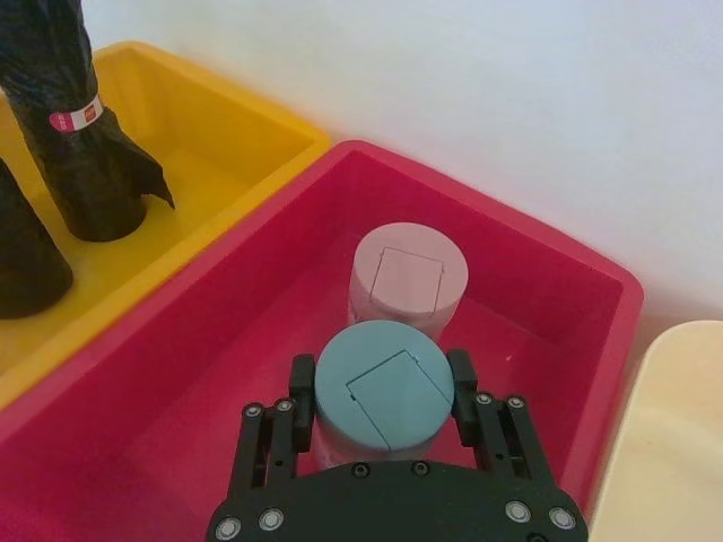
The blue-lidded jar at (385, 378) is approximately 2.0 in in width.
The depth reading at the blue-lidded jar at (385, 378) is 6.4 in.
